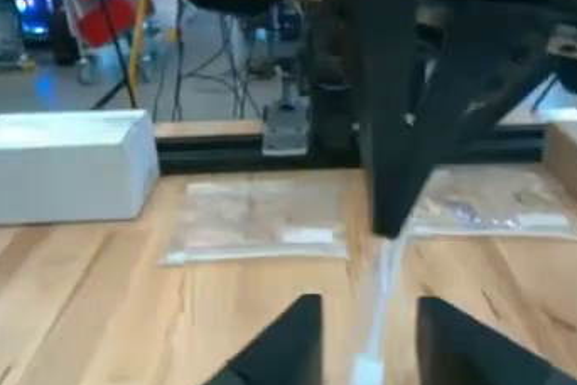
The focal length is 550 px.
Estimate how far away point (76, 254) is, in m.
0.481
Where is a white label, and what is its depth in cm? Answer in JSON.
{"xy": [306, 233], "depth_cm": 49.9}
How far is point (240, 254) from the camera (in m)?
0.474
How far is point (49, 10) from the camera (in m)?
3.640
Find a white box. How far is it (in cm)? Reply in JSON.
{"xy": [54, 166], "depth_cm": 49.8}
